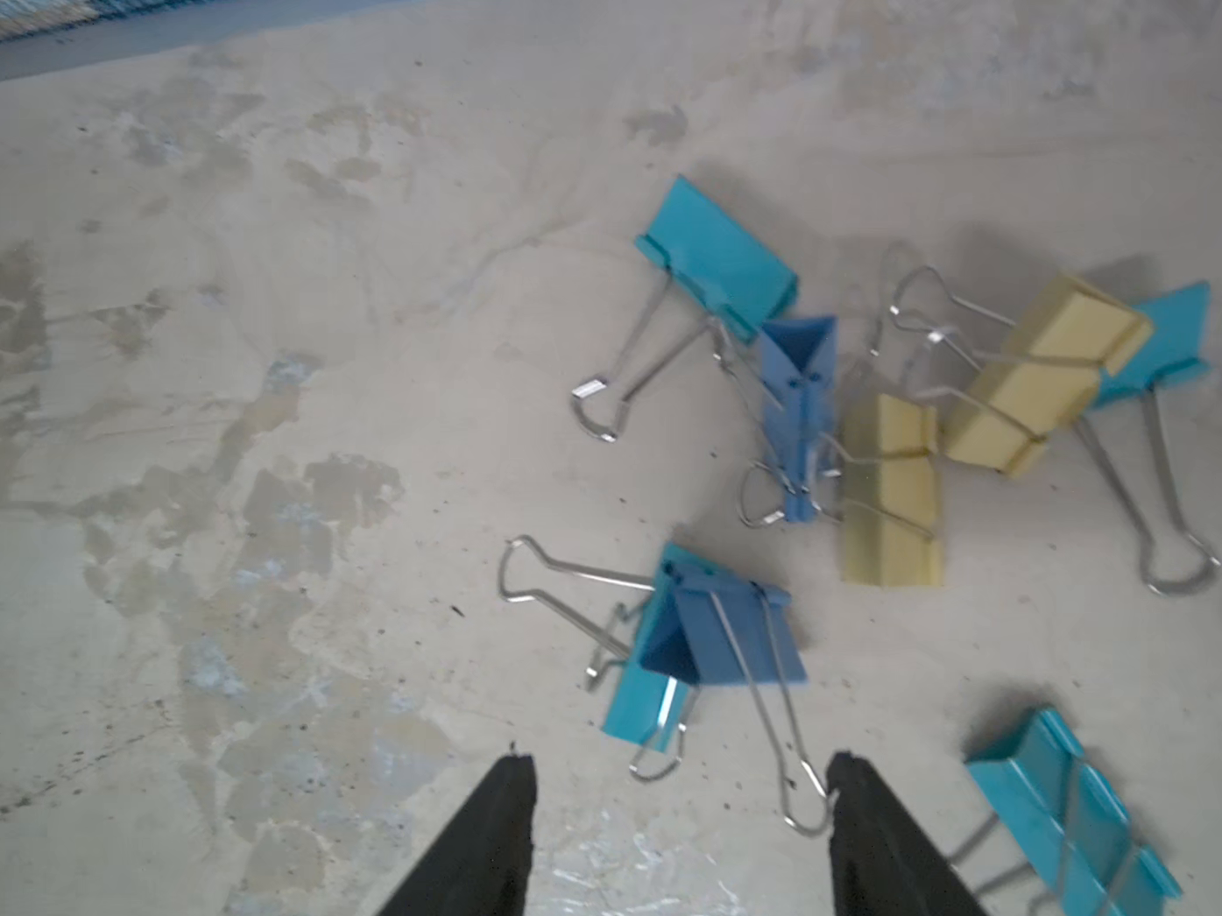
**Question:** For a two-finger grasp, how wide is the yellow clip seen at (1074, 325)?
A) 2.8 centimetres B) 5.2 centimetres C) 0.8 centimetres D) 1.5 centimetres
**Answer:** A

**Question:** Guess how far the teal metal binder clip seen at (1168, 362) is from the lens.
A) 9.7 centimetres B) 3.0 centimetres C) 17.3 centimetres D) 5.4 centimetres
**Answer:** C

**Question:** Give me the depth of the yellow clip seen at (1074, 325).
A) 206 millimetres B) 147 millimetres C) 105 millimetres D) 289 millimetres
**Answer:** B

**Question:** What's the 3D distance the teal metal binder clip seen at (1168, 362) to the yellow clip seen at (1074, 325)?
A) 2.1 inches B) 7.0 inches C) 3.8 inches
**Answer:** A

